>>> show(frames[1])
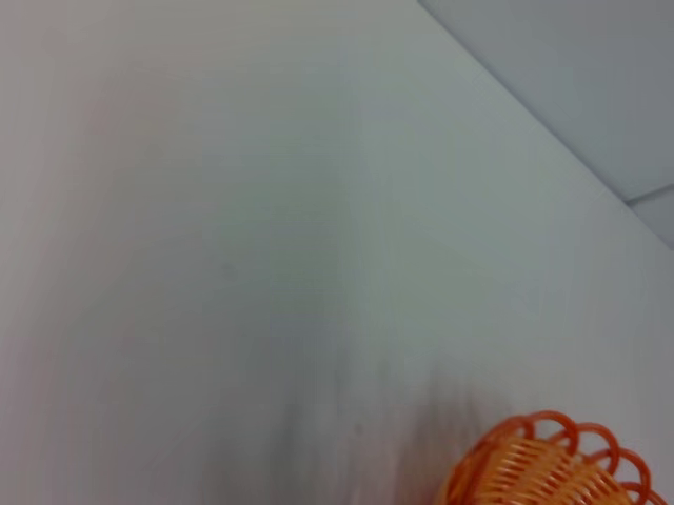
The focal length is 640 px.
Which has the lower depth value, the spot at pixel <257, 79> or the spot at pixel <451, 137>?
the spot at pixel <257, 79>
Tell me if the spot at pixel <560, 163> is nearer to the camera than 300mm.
no
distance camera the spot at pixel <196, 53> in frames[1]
221mm
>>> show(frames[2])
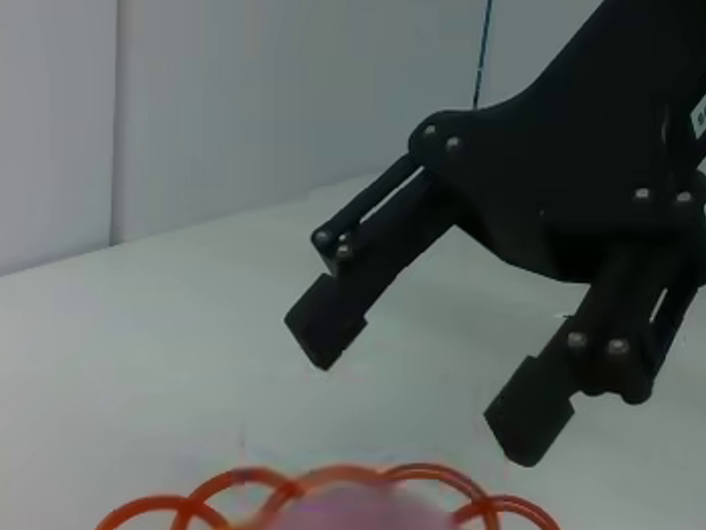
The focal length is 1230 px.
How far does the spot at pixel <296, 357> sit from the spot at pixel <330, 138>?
277mm
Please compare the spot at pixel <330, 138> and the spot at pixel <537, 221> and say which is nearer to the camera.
the spot at pixel <537, 221>
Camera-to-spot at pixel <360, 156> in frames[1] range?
273mm
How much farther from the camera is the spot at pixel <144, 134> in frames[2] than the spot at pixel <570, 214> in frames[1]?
191mm
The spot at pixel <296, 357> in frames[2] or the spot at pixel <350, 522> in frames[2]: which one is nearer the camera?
the spot at pixel <350, 522> in frames[2]
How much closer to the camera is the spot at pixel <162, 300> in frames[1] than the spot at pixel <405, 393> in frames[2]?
318mm
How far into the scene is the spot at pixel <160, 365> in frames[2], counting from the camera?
499mm
